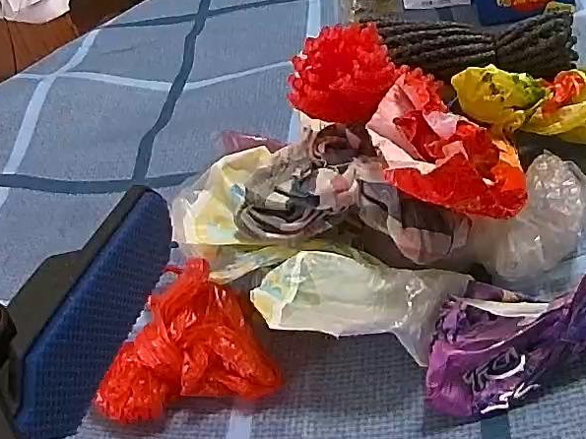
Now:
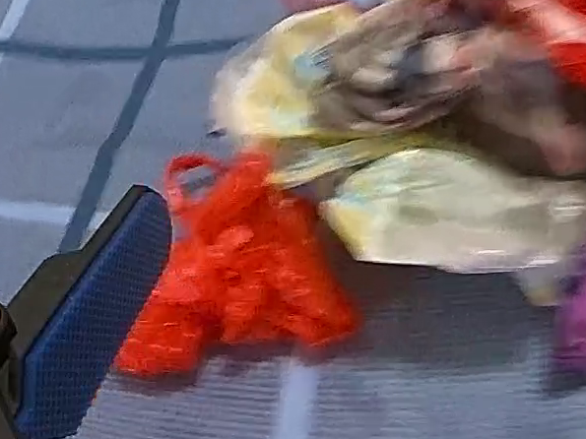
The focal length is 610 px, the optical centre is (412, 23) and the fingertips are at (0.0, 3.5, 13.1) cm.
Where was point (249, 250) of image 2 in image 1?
[198, 327]
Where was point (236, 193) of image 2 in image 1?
[187, 286]
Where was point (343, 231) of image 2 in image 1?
[261, 311]
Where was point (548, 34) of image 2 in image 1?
[388, 164]
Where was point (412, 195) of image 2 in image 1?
[307, 284]
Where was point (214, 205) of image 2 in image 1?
[172, 295]
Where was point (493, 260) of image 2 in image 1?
[362, 327]
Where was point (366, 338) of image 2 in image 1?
[288, 393]
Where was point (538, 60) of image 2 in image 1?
[383, 182]
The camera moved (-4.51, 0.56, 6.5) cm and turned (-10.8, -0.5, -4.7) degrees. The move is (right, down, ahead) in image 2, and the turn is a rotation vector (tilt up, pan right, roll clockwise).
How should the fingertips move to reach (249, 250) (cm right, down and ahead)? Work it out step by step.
In image 1: (198, 327)
Lens distortion: too large to triangulate
Depth ≈ 17.3 cm
Right of the camera ≈ -5.0 cm
Down from the camera ≈ 7.0 cm
From the fingertips = (right, down, depth) - fingertips = (-5.0, 7.0, 17.3) - (0.0, 3.5, 13.1) = (-5.0, 3.5, 4.2) cm
Is that point where the fingertips would close? no
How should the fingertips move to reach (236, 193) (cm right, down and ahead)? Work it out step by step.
In image 1: (187, 286)
Lens distortion: too large to triangulate
Depth ≈ 17.7 cm
Right of the camera ≈ -5.4 cm
Down from the camera ≈ 5.2 cm
From the fingertips = (right, down, depth) - fingertips = (-5.4, 5.2, 17.7) - (0.0, 3.5, 13.1) = (-5.4, 1.7, 4.6) cm
Is that point where the fingertips would close? no
